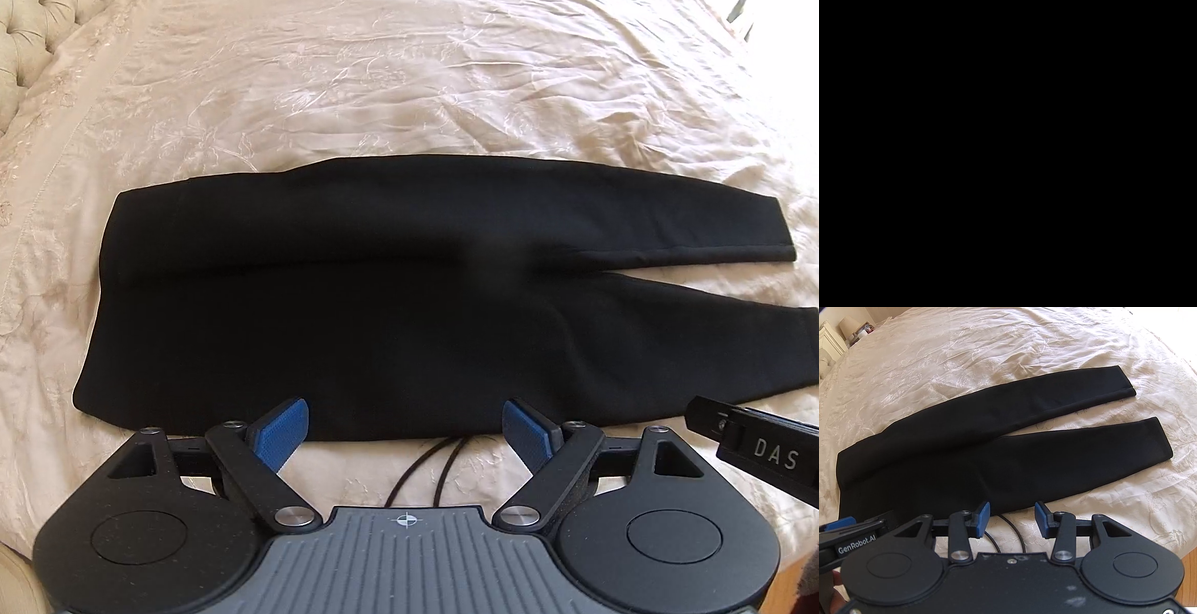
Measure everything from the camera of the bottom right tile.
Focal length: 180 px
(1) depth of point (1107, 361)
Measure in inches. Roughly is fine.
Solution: ~14 in.
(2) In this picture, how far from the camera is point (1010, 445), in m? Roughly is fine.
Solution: ~0.31 m.
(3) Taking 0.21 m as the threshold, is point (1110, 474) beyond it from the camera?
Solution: Yes.
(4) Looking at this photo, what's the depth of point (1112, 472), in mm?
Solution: ~275 mm.
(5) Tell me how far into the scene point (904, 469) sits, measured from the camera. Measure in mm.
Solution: ~322 mm.
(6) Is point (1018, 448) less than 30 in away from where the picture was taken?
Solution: Yes.
